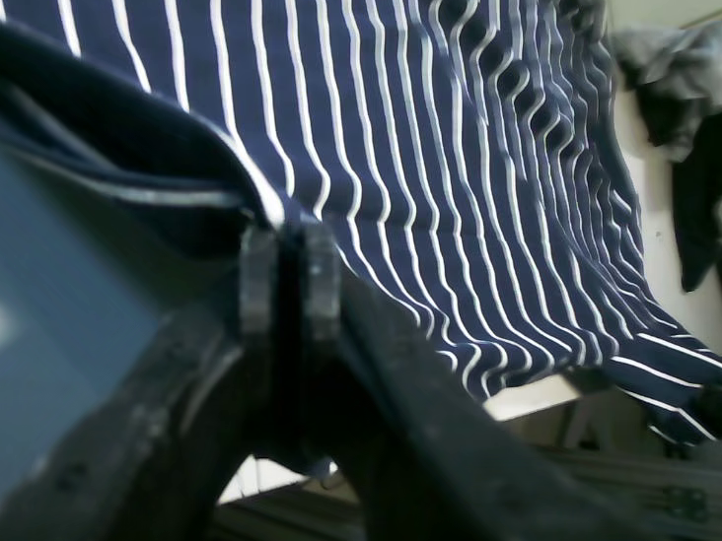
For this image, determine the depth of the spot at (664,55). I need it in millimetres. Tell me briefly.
The spot at (664,55) appears at a camera distance of 789 mm.
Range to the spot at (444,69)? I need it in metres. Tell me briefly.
The spot at (444,69) has a depth from the camera of 0.380 m.
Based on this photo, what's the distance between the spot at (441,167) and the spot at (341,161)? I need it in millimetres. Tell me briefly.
distance from the spot at (441,167) to the spot at (341,161) is roughly 94 mm
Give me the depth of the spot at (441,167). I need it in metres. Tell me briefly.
The camera is separated from the spot at (441,167) by 0.358 m.
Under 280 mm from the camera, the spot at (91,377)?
Yes.
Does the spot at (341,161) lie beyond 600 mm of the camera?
No.
